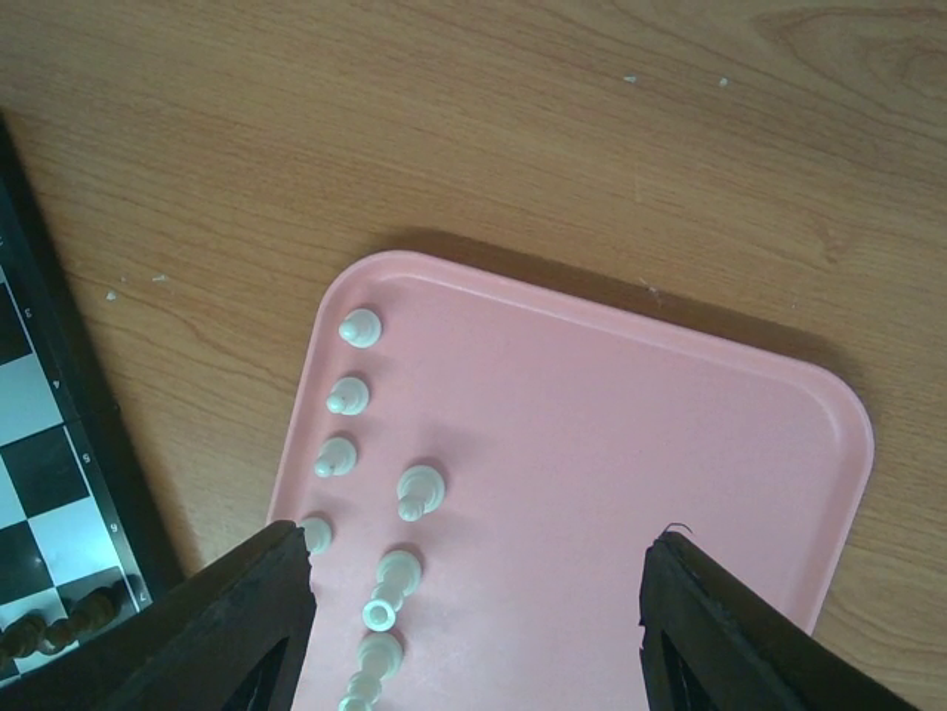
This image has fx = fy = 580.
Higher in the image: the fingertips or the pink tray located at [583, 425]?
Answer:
In the image, the pink tray located at [583, 425] appears higher than the fingertips.
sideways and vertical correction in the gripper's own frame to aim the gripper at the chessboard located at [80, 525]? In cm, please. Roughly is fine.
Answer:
The gripper should go 17 centimeters to the left and 10 centimeters down.
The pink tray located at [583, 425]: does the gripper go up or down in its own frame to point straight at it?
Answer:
In the gripper's own frame, pointing straight at the pink tray located at [583, 425] requires the gripper to move down.
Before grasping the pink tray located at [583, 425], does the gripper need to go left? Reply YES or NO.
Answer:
NO
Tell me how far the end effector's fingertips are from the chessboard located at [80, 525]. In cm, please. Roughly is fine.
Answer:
Approximately 23 centimeters.
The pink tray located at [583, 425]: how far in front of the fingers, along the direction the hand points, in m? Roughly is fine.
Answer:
Estimated 0.13 meters.
